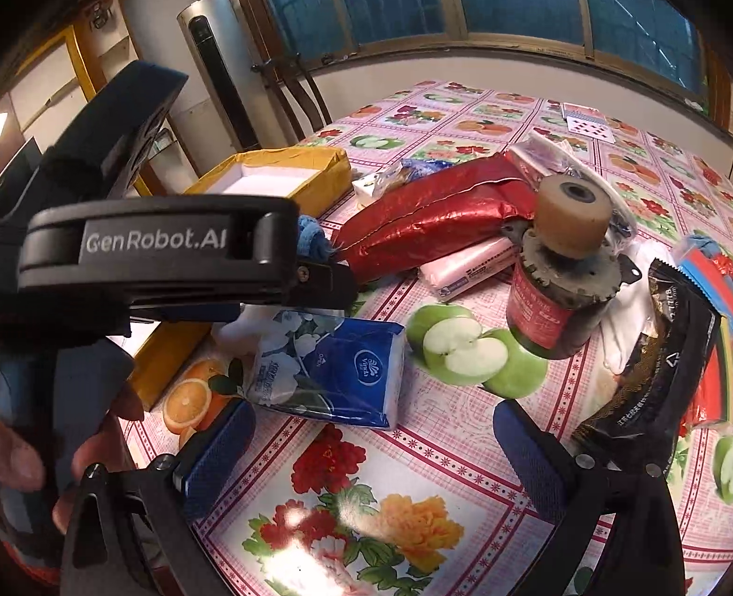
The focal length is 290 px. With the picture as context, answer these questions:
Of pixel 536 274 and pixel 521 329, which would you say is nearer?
pixel 536 274

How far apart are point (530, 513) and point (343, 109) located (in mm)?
1975

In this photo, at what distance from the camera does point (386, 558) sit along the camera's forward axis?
0.296 feet

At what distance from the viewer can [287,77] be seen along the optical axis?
1042mm

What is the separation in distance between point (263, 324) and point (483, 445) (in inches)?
5.37

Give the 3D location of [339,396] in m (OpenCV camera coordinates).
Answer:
(-0.013, 0.045, 0.126)

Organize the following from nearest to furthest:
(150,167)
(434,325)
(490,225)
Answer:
1. (490,225)
2. (434,325)
3. (150,167)

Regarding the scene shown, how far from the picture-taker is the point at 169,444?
0.15m

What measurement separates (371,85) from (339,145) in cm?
134.7

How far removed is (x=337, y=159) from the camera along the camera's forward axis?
0.905ft

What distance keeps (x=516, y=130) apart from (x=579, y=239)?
38.3 cm

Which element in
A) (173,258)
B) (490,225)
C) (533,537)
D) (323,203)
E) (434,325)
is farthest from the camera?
(323,203)

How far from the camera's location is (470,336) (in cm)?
16.2

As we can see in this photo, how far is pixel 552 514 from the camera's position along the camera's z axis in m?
0.05

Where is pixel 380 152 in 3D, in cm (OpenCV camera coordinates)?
(1.9, -19.9, 36.0)

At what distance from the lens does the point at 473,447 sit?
119mm

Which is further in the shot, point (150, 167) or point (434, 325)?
point (150, 167)

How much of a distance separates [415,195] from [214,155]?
7.478ft

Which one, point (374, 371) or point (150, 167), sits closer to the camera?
point (374, 371)

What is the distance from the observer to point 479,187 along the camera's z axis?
0.15 metres

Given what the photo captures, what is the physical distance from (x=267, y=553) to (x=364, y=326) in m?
0.14

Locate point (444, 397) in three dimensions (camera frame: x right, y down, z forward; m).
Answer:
(0.041, 0.052, 0.142)

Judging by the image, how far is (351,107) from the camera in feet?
4.98
